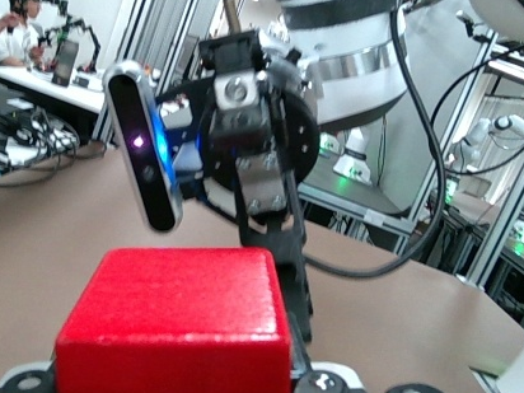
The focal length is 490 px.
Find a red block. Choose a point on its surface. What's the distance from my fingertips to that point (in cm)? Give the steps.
Where the fingertips would meet: pixel (187, 337), depth ≈ 16.4 cm
Red block: pixel (173, 341), depth ≈ 10.3 cm
Ahead = object depth − fingertip depth = 10.3 − 16.4 = -6.1 cm
Right of the fingertips ≈ 0.1 cm
Down from the fingertips ≈ -2.2 cm
Total distance = √(ahead² + right² + down²) = √((-6.1)² + 0.1² + (-2.2)²) = 6.5 cm
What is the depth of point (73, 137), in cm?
151.6
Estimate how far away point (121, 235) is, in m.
0.921
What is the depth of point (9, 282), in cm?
63.6
